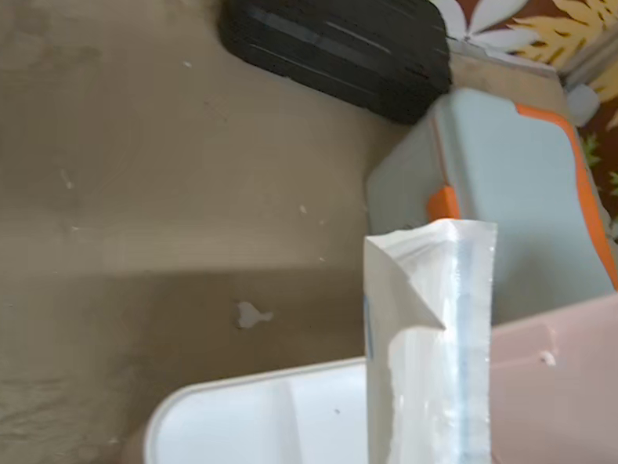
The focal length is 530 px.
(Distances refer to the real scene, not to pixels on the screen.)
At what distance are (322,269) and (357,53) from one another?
0.661ft

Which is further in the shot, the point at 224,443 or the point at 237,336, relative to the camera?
the point at 237,336

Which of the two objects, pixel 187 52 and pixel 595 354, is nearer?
pixel 595 354

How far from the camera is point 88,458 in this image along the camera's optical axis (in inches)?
14.38

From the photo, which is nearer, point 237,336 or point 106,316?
point 106,316

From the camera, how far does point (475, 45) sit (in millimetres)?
755

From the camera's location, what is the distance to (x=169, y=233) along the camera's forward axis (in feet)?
1.457

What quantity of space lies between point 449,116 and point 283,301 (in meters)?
0.202

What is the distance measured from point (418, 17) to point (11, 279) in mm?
450

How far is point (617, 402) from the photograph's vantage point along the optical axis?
0.927 ft

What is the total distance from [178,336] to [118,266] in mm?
67

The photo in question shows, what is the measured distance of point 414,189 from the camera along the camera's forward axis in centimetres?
45.1

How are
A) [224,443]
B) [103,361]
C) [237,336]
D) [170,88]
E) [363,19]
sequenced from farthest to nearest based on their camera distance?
[363,19]
[170,88]
[237,336]
[103,361]
[224,443]

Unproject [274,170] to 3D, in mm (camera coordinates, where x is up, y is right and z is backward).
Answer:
(54, -28, -506)

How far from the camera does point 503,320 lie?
348 millimetres

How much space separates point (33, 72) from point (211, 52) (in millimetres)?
153

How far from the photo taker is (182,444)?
0.276m

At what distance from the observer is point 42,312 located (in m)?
0.388

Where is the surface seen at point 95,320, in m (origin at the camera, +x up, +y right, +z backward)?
(-0.060, -0.148, -0.399)

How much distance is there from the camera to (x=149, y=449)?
0.850ft

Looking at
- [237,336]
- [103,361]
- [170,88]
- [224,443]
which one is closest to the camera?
[224,443]

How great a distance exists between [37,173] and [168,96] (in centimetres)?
12.6

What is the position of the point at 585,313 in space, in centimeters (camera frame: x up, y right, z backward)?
(-4.6, 16.6, -29.5)
